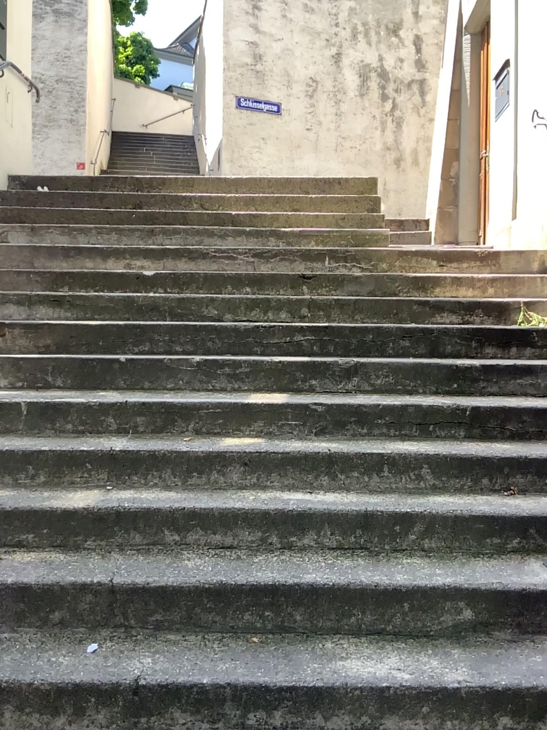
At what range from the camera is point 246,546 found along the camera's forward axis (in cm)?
251

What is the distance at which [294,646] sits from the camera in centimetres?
218

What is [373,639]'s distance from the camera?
222 centimetres

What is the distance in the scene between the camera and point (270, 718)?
2.03m

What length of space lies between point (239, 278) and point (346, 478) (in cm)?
197

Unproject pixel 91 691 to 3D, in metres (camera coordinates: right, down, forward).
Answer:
(-0.50, 0.89, 2.02)

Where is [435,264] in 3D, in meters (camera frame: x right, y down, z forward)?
(1.01, -0.63, 4.58)

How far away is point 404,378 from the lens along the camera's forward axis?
354cm

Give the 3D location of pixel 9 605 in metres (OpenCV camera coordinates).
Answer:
(-0.83, 0.76, 2.31)

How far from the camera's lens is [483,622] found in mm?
2306

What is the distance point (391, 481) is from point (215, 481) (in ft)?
2.21

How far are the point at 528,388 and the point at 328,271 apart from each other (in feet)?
5.10

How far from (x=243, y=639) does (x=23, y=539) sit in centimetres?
87

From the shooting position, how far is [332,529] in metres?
2.61

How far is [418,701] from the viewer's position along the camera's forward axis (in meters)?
2.06

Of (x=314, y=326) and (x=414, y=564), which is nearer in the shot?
(x=414, y=564)

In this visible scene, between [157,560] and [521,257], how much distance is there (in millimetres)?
3246

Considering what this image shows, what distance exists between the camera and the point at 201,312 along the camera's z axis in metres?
4.15

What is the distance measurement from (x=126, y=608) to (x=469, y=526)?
1228 mm
